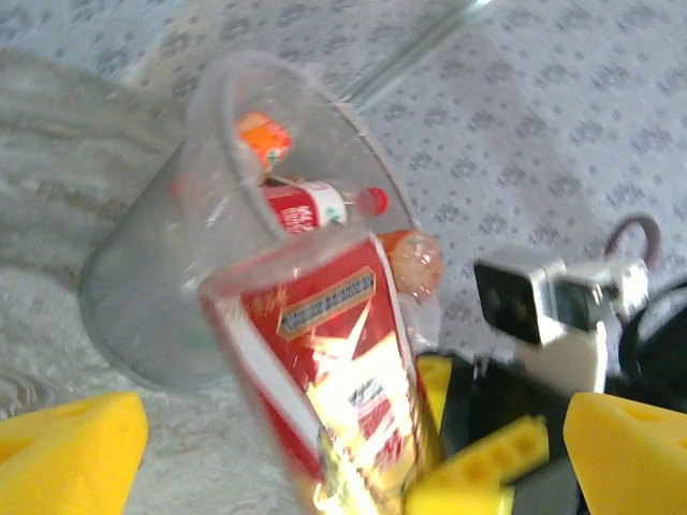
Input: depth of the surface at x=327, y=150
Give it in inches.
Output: 19
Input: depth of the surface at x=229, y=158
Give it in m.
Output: 0.27
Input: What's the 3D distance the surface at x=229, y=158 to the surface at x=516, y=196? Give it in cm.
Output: 59
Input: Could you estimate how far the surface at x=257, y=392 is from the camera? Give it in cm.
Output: 14
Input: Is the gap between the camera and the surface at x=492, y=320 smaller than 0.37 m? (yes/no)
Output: Yes.
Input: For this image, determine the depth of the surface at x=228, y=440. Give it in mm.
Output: 485
